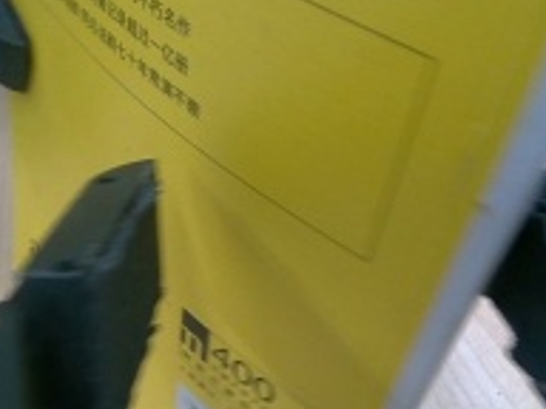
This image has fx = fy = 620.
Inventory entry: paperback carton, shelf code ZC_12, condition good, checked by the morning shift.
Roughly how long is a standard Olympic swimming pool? 50 metres
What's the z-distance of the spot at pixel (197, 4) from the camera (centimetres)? 9.7 centimeters.
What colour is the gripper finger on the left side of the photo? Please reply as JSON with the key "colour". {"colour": "black"}
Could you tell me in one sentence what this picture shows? A close-up, slightly blurry view of a yellow book with Chinese text and an "m 400" style logo on its cover, with dark gripper parts at the left edge.
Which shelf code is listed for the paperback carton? ZC_12
